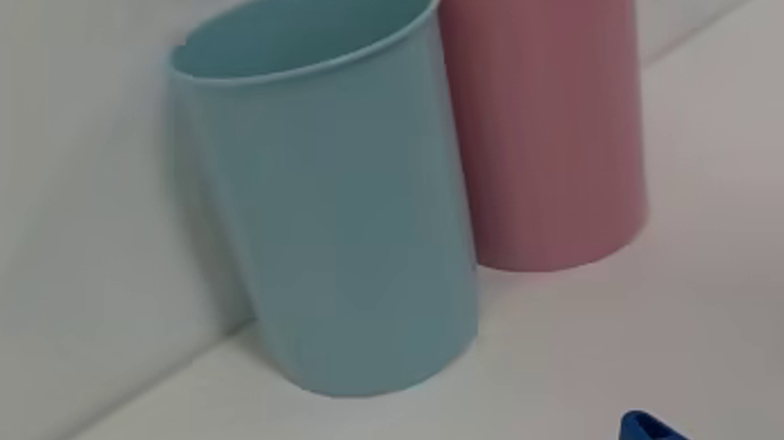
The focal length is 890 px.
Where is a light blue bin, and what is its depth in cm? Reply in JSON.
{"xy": [329, 148], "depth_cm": 47.7}
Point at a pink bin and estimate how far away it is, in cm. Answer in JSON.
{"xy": [538, 26], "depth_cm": 53.6}
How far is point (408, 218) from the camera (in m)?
0.509
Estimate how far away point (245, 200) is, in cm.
51.0
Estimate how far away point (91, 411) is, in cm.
60.7
